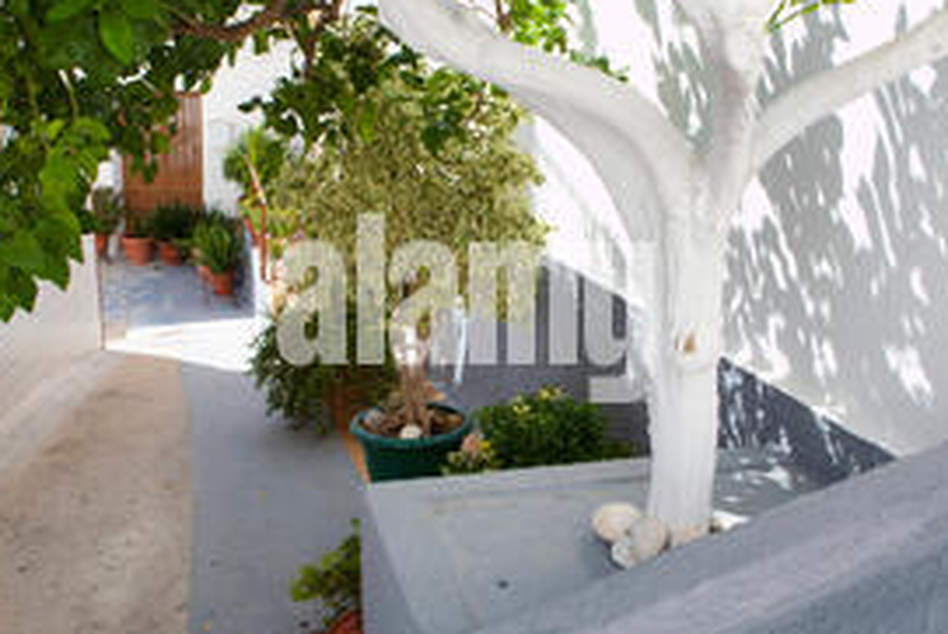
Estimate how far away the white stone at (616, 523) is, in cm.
402.7
